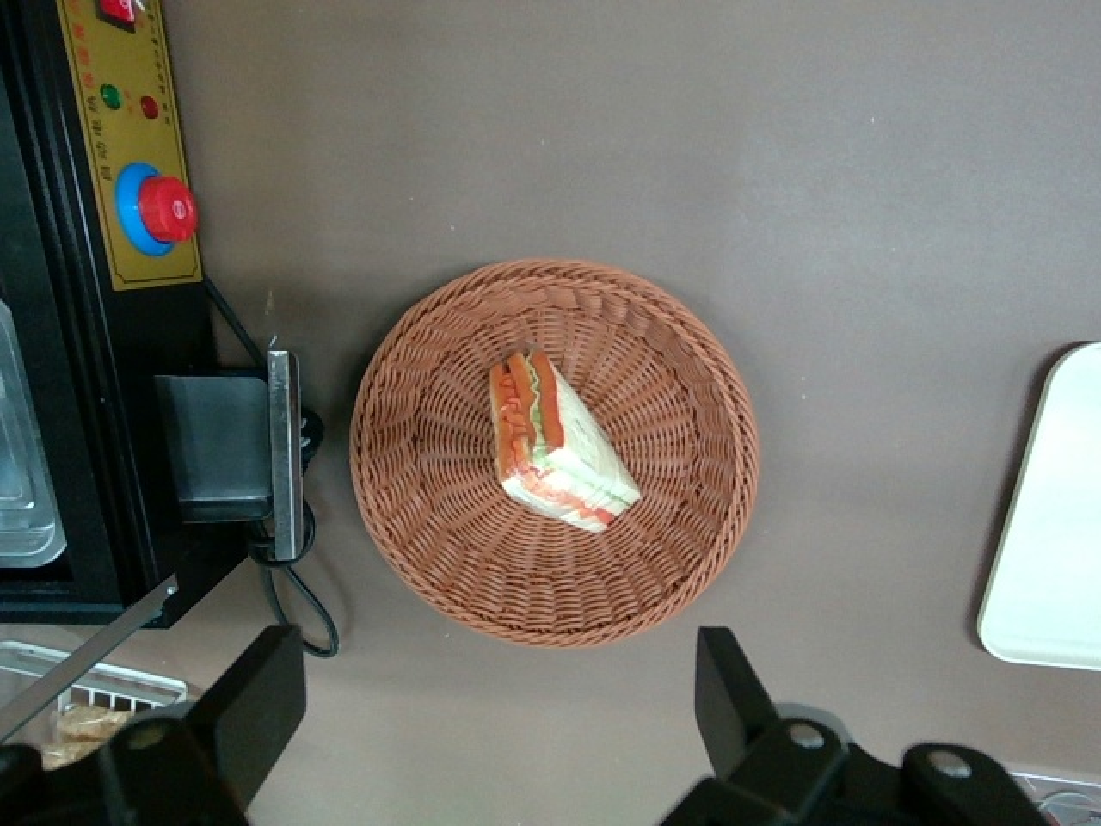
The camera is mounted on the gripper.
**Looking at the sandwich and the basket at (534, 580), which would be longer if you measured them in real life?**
the basket

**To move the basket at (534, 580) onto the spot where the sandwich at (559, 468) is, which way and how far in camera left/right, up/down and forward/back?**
0.8 inches right; 4.0 inches up; 5.8 inches back

